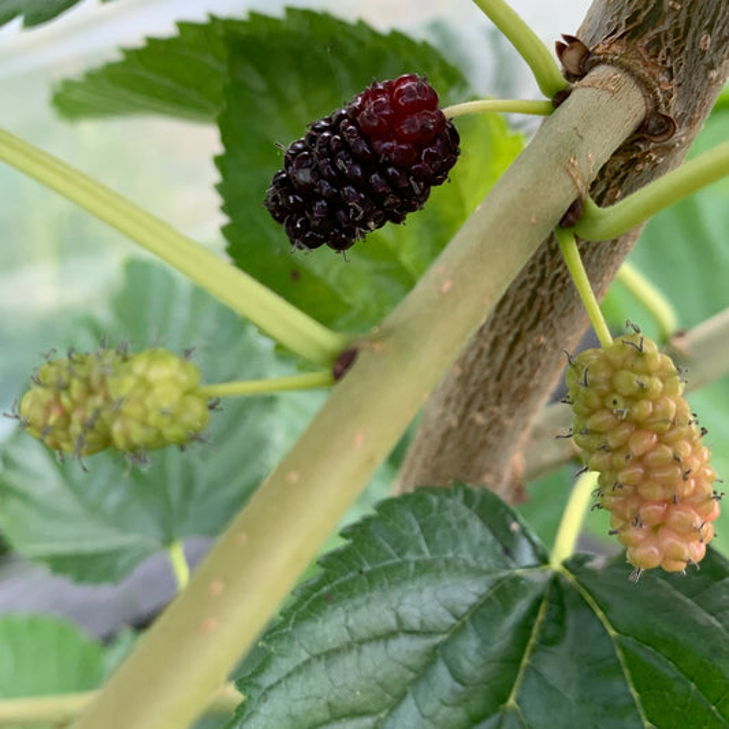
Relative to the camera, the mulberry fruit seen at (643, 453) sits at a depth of 5.2 inches.
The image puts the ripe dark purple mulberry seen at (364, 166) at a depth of 5.7 inches.
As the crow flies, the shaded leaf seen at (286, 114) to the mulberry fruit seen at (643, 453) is 3.4 inches.
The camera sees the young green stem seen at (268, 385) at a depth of 5.0 inches.
